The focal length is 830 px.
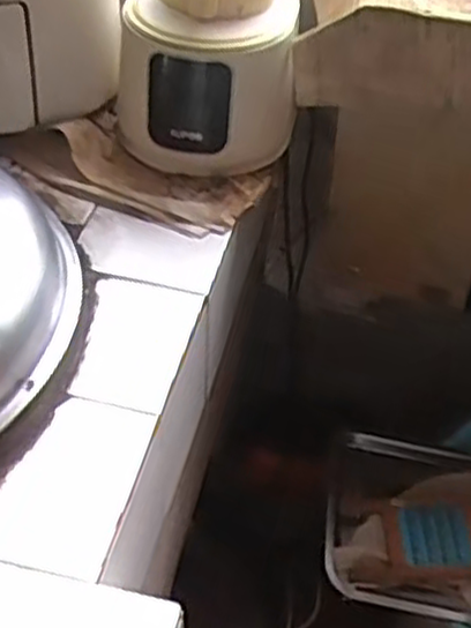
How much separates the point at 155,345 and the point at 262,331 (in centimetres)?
69.6

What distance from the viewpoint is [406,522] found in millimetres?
1112

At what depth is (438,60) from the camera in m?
0.854

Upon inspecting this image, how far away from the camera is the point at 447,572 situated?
1.098m

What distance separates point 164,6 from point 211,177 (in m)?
0.198

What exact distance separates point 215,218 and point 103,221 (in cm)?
12.0

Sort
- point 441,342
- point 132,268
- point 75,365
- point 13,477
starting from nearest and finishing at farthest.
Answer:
point 13,477, point 75,365, point 132,268, point 441,342

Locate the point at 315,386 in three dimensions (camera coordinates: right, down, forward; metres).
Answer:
(0.144, 0.128, 1.504)

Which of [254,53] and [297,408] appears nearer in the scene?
[254,53]

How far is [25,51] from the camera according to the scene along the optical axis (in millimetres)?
901

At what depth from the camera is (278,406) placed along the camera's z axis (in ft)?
4.982

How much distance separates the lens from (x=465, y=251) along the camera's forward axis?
3.487ft

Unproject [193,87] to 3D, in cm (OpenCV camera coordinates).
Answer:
(-4.6, -24.8, 88.4)

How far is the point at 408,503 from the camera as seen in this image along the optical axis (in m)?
1.124

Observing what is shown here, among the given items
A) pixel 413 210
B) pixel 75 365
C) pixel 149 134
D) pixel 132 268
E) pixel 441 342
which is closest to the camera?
pixel 75 365

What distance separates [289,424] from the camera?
1532 mm

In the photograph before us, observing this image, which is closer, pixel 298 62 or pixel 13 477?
pixel 13 477

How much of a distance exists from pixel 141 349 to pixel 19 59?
1.267 ft

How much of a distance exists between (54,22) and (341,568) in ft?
2.530

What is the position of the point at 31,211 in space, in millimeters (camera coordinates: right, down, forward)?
(-192, -97, 778)

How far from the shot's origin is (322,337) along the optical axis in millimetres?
1450

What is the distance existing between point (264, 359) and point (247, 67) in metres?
0.699

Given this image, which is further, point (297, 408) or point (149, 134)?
point (297, 408)
